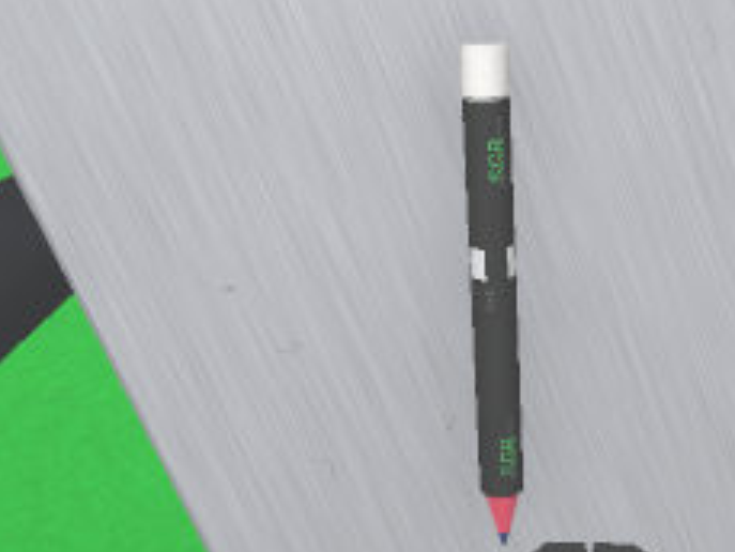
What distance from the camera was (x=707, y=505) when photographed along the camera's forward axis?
9.10 inches

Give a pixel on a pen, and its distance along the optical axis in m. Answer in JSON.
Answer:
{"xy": [492, 274], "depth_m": 0.209}

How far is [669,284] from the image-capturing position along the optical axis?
0.710ft

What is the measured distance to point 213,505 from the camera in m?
0.24

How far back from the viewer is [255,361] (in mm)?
229

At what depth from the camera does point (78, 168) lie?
219 millimetres

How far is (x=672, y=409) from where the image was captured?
225 millimetres

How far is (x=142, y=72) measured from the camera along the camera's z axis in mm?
212
